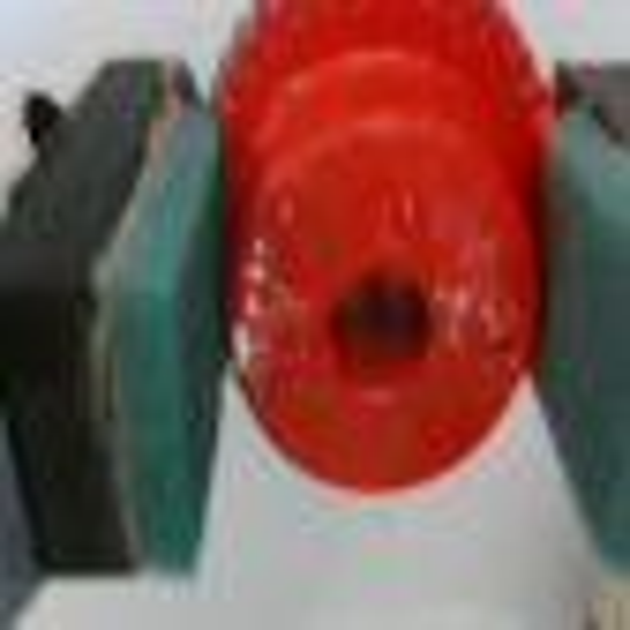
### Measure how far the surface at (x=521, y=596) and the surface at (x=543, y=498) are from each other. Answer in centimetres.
~7.5 centimetres

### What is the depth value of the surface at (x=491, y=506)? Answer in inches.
~12.0 inches

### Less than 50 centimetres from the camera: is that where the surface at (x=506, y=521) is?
yes

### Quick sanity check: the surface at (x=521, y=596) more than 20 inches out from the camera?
no

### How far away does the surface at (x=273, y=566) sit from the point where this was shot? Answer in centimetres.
~30.1 centimetres

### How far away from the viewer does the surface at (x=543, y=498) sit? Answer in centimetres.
~30.8 centimetres

